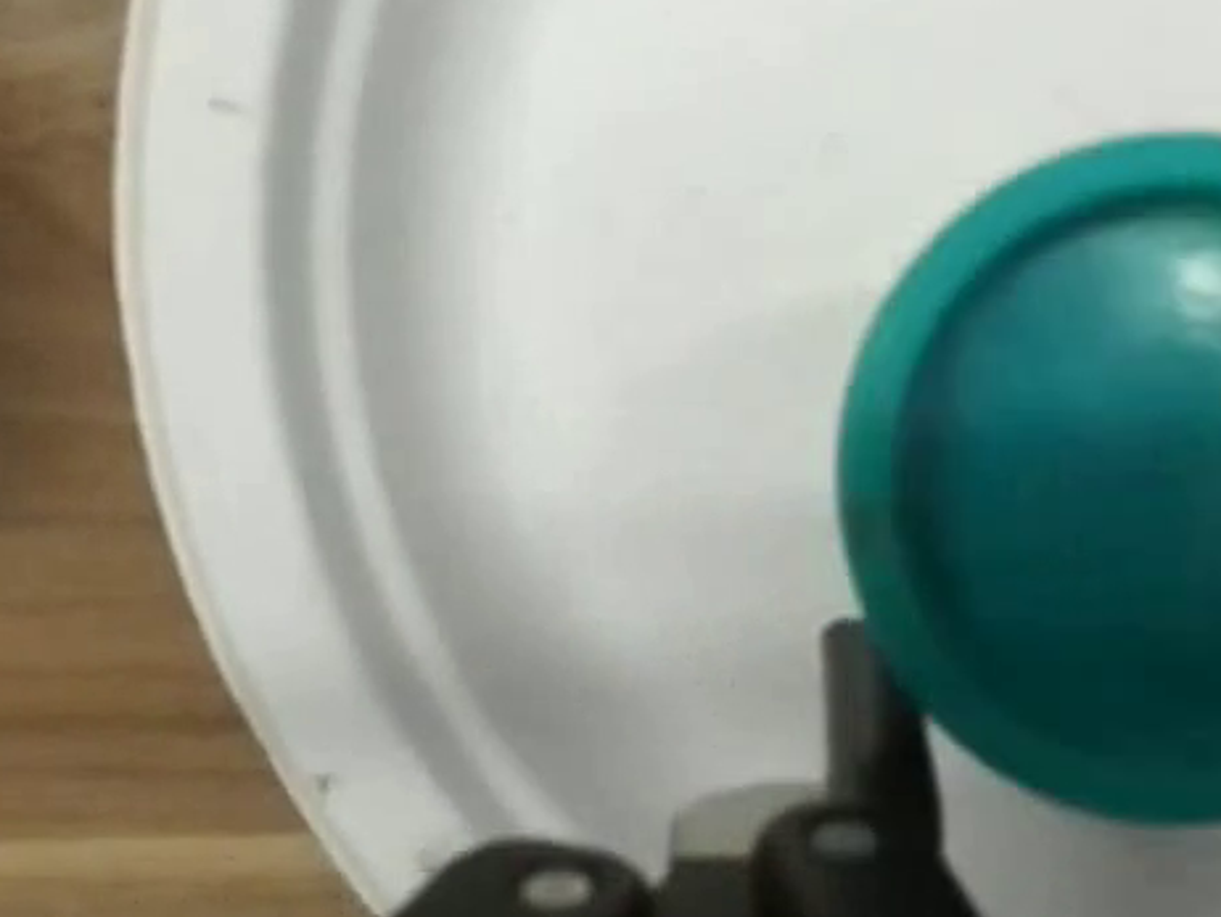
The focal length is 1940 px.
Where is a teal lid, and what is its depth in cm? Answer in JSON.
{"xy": [1180, 453], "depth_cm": 14.0}
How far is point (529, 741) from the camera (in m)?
0.202
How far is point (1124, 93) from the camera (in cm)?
19.0
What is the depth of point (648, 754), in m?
0.207
